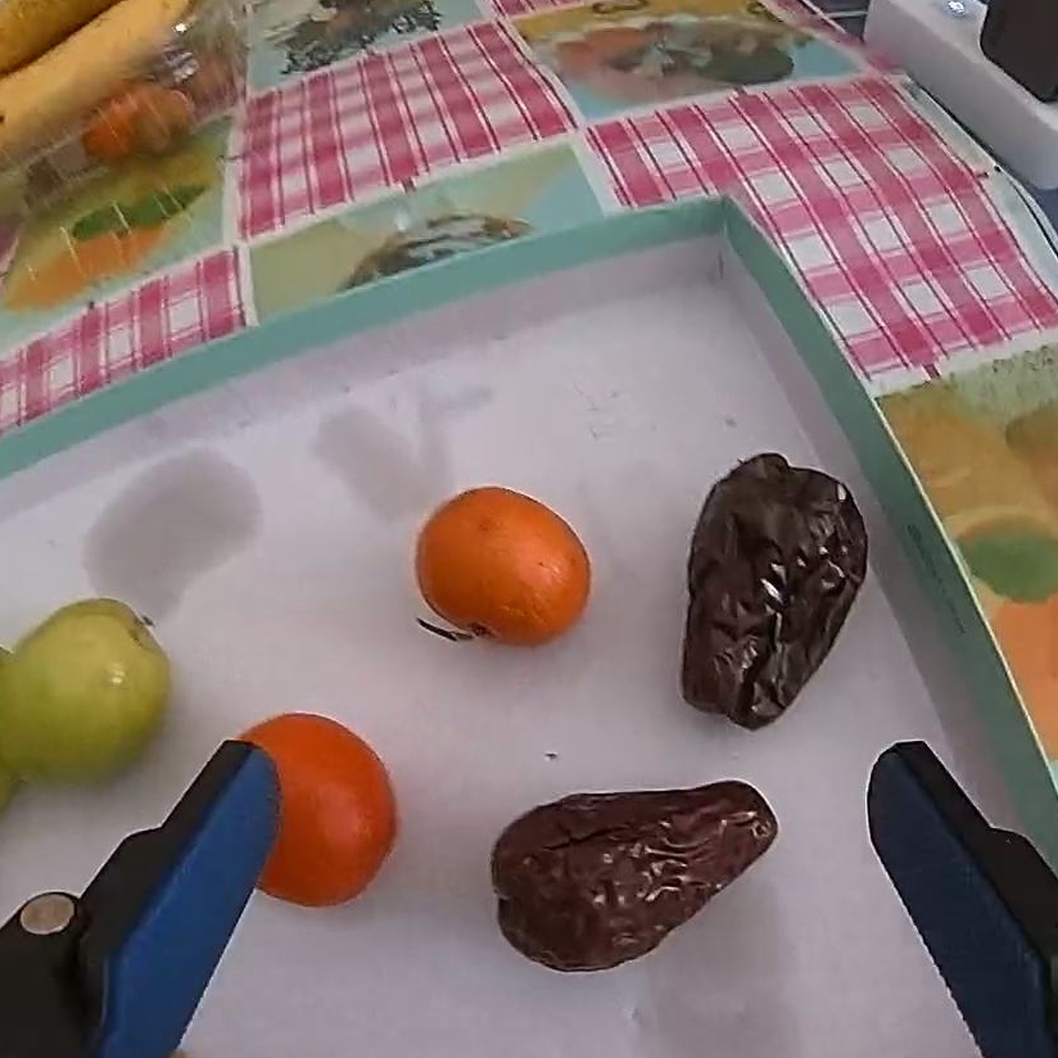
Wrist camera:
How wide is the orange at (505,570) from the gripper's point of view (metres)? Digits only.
0.036

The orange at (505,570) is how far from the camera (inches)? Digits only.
6.0

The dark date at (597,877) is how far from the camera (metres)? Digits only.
0.127

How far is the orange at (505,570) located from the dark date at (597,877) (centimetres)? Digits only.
6.0

